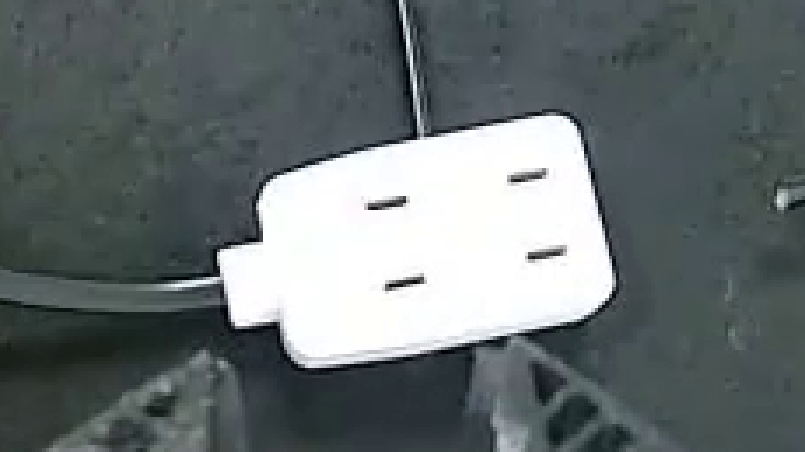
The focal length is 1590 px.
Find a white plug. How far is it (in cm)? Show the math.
Position in the image: (460, 240)
Endpoints: (227, 285), (601, 211)
Apparent size = √((601 - 227)² + (285 - 211)²) = 381 px
True size ≈ 5.7 cm
Distance from the camera = focal length · true size / apparent size = 1590 · 5.7 / 381 = 23.8 cm
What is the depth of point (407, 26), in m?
0.264
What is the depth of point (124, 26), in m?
0.258
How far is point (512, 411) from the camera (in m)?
0.127
